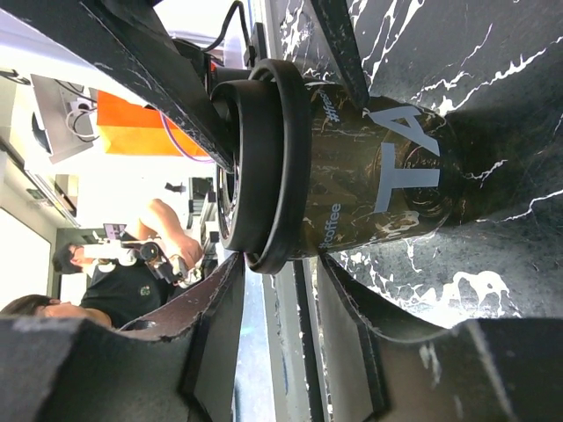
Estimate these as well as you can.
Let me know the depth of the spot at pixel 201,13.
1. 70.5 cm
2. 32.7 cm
1
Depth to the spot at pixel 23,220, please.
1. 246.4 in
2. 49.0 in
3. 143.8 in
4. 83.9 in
3
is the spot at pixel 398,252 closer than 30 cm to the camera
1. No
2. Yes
2
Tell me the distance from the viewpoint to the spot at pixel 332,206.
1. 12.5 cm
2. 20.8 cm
1
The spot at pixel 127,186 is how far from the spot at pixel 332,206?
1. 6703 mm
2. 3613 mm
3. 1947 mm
2
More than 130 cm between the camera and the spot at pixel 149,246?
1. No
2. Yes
1
